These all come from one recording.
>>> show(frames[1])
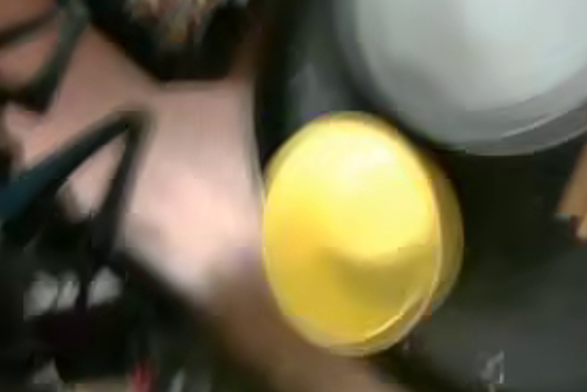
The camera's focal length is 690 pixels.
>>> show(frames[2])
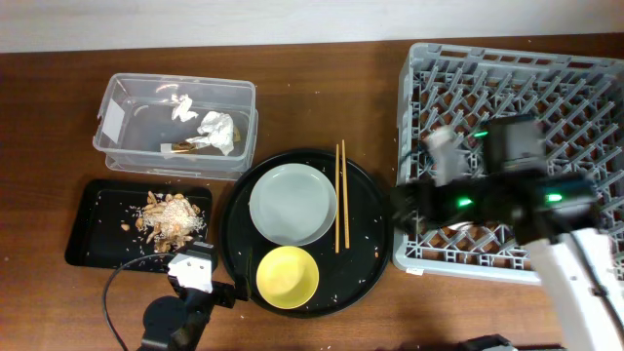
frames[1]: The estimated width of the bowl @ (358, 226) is 11.7 cm.
